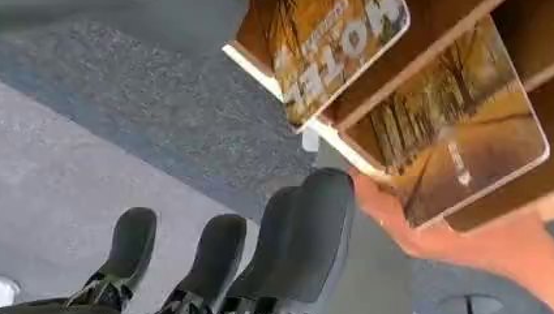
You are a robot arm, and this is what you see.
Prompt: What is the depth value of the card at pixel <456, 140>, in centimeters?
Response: 18.4

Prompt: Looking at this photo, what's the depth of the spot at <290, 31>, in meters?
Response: 0.190

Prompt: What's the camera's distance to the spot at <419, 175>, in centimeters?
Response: 19.4

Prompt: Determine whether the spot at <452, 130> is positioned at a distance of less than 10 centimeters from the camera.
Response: No.

